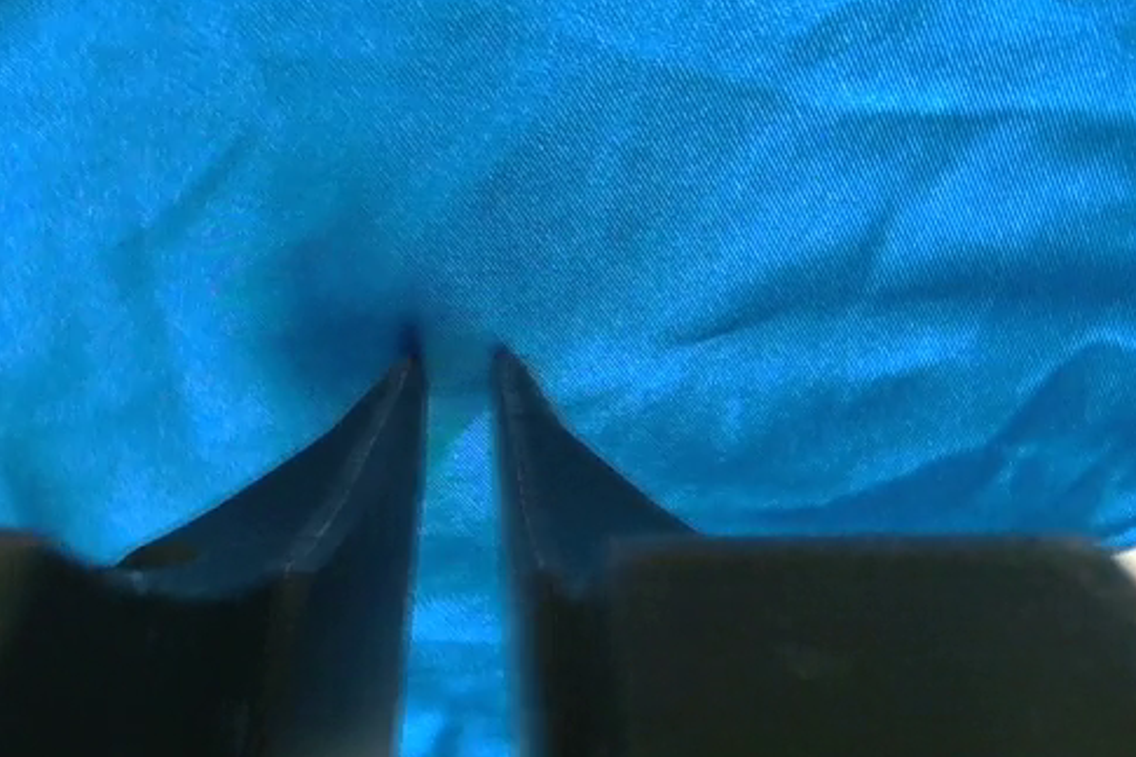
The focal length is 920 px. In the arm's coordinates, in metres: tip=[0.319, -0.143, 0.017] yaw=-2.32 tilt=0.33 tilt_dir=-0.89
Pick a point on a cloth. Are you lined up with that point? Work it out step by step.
Cloth: pixel (746, 52)
Where the gripper would land: (449, 358)
Error right in the image: about 0.041 m
Error up in the image: about 0.053 m
Image right, in the arm's axes = (cos(yaw), sin(yaw)) = (cos(-2.32), sin(-2.32)) = (-0.681, -0.732)
Image up, in the arm's axes = (-sin(yaw), cos(yaw)) = (0.732, -0.681)
Move = error right * image right + error up * image up = 0.041 * (-0.681, -0.732) + 0.053 * (0.732, -0.681) = (0.011, -0.066) m
Target = tip + move = (0.319, -0.143) + (0.011, -0.066) = (0.330, -0.209) m
Length of the move = sqrt(0.011^2 + (-0.066)^2) = 0.067 m
Lined up (within 0.02 m)? 0.067 >= 0.02, so no
